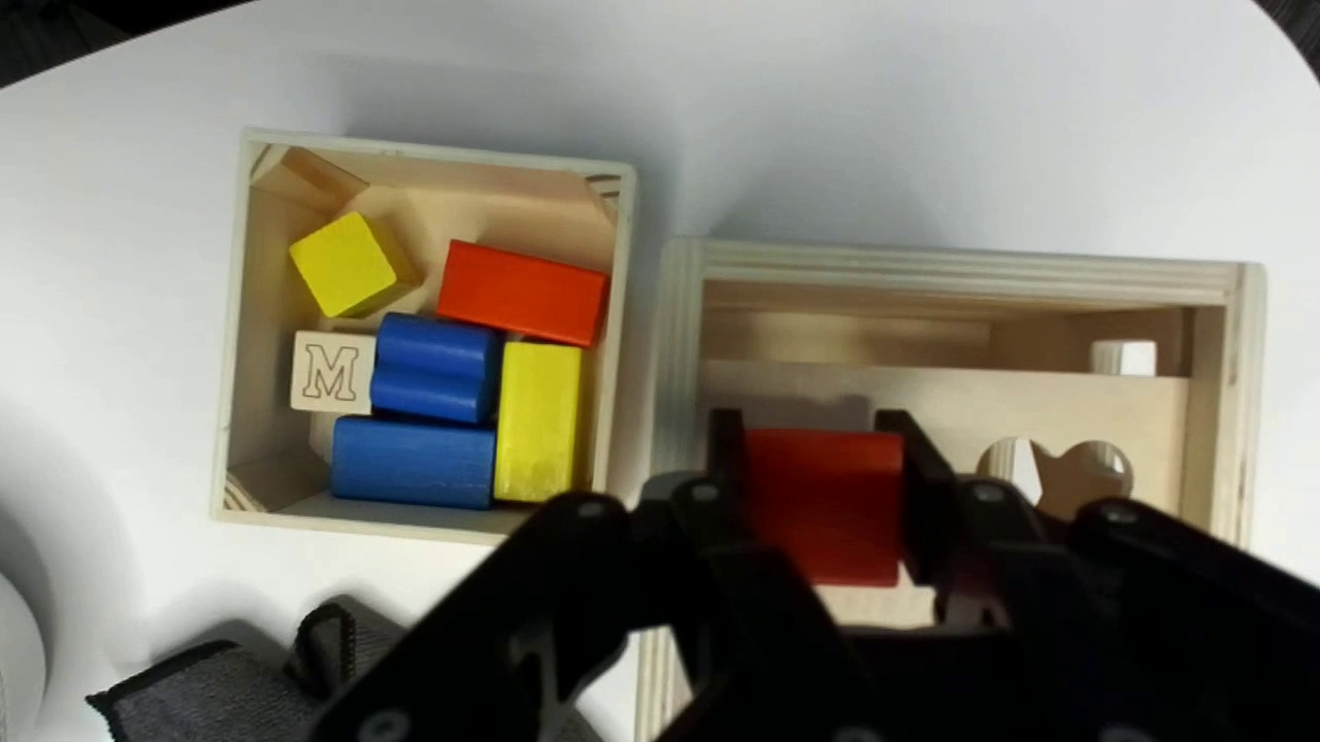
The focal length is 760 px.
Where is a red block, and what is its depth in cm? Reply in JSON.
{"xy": [516, 292], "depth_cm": 28.3}
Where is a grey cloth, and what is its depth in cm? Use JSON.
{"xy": [212, 697], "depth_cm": 28.8}
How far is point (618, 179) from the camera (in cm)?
26.0
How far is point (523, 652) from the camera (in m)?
0.094
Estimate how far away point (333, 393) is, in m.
0.285
